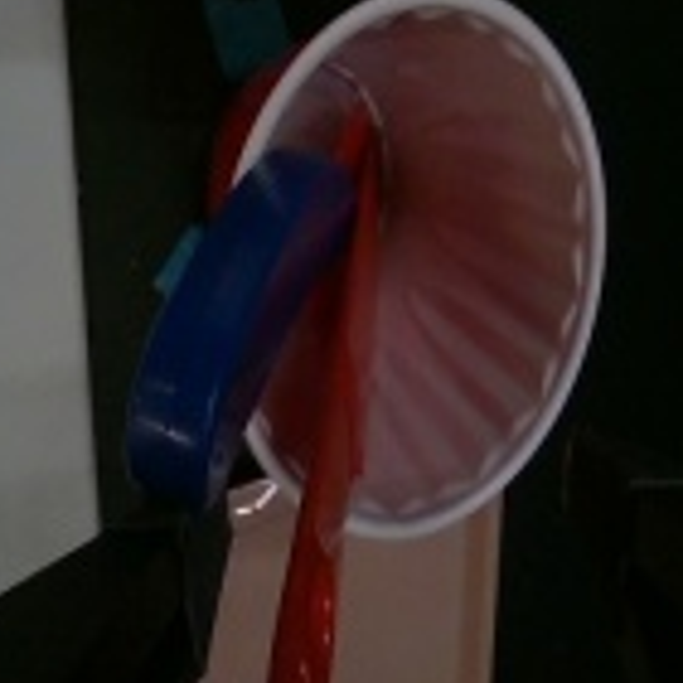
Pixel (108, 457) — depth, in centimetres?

28.1 centimetres

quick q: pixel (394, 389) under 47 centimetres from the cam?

Yes

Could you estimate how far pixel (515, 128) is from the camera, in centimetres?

21.0 centimetres

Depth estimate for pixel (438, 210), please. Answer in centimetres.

24.8 centimetres

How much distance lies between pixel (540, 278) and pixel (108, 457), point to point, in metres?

0.163 metres

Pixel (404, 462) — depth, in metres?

0.226 metres

